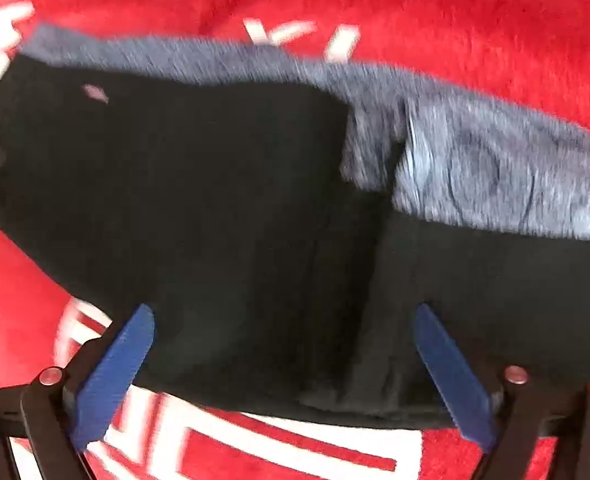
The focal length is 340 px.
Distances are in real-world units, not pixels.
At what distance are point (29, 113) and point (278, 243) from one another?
9.65 inches

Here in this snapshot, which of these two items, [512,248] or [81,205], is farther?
[81,205]

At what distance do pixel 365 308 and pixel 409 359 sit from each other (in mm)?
29

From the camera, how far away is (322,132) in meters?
0.166

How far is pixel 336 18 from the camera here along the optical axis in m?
0.209

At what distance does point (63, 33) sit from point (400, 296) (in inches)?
13.47

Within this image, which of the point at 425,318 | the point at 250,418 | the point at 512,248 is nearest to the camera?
the point at 425,318

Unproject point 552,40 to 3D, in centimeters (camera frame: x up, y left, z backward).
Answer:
(13.7, -18.9, -16.1)

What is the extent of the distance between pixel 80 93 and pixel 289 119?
0.569ft

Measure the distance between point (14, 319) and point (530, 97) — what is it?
0.433 metres

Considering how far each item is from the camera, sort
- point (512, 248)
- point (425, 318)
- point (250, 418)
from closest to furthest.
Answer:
1. point (425, 318)
2. point (512, 248)
3. point (250, 418)

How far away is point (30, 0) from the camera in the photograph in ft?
0.758

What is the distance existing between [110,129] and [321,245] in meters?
0.164

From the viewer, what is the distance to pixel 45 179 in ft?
0.647

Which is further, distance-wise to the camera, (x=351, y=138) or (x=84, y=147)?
(x=84, y=147)

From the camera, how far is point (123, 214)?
17.9 cm

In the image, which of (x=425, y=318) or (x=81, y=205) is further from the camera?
(x=81, y=205)

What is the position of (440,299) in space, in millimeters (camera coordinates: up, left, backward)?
(-26, -61, -133)

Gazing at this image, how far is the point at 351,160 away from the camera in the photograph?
157mm

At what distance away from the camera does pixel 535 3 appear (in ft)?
0.455

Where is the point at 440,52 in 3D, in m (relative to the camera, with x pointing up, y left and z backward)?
(0.125, -0.101, -0.191)

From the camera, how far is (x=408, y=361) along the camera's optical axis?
129mm

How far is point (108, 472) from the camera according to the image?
183mm
